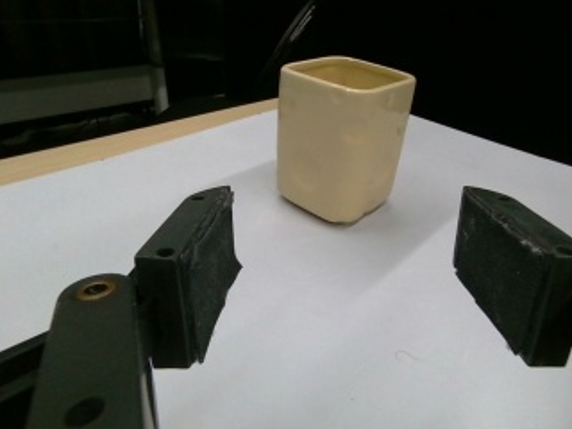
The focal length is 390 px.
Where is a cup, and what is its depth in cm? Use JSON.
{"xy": [344, 95], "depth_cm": 24.9}
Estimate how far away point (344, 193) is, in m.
0.288
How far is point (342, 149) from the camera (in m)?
0.268
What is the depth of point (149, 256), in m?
0.074
